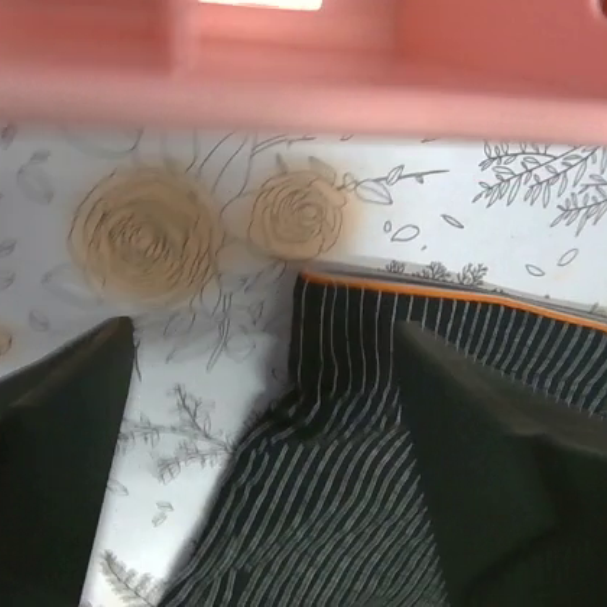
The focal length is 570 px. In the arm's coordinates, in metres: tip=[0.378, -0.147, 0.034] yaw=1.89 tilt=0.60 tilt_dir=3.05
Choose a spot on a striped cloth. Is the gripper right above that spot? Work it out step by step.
Striped cloth: pixel (318, 523)
Going straight down, the gripper lands at: (249, 310)
Gap right in the picture ≈ 0.025 m
Gap up in the picture ≈ -0.085 m
Picture right, in the arm's axes = (cos(yaw), sin(yaw)) = (cos(1.89), sin(1.89)) = (-0.314, 0.949)
Picture up, in the arm's axes = (-sin(yaw), cos(yaw)) = (-0.949, -0.314)
Move = gap right × picture right + gap up × picture up = 0.025 × (-0.314, 0.949) + (-0.085) × (-0.949, -0.314) = (0.073, 0.050) m
New position = tip + move = (0.378, -0.147) + (0.073, 0.050) = (0.451, -0.097) m
Distance to move = √(0.073² + 0.050²) = 0.088 m
Lined up (within 0.02 m)? 0.088 ≥ 0.02, so no
